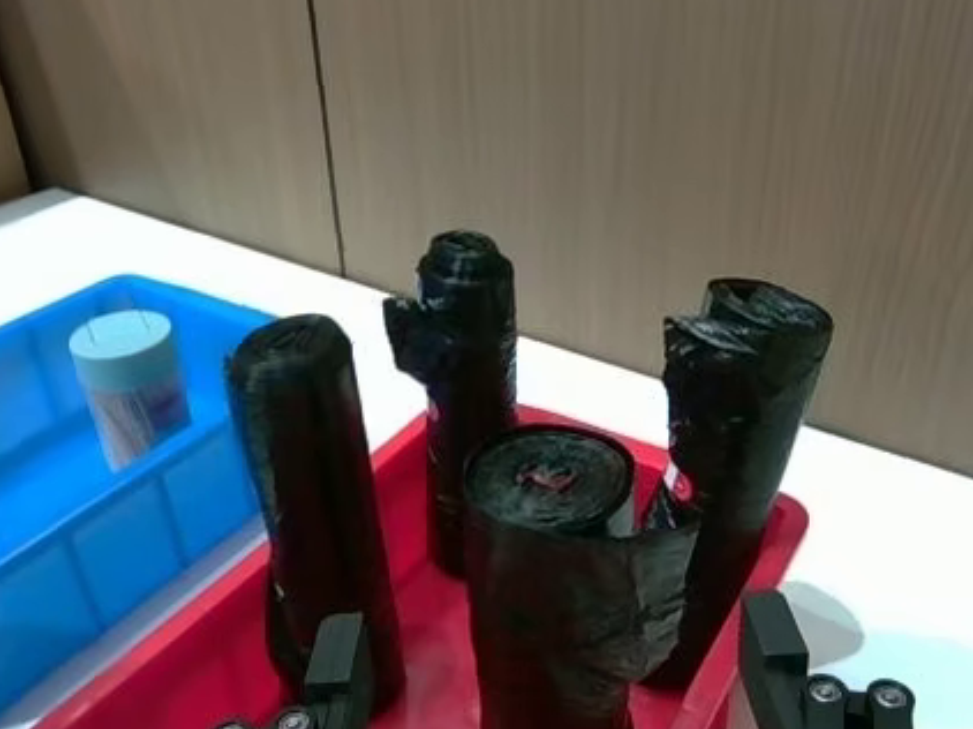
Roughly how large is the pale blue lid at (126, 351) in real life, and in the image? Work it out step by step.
Physical span ≈ 4.7 cm
Edge pixels: (75, 361), (174, 342)
Span in the image = √((174 - 75)² + (361 - 342)²) = 101 px
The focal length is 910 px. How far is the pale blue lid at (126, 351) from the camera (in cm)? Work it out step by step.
Depth = focal length · physical span / span in the image = 910 · 4.7 / 101 = 42.3 cm
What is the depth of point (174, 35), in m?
0.699
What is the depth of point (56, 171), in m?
0.875
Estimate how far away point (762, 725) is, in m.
0.144
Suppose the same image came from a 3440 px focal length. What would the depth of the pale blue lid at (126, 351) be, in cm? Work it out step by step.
Depth = focal length · physical span / span in the image = 3440 · 4.7 / 101 = 160.1 cm
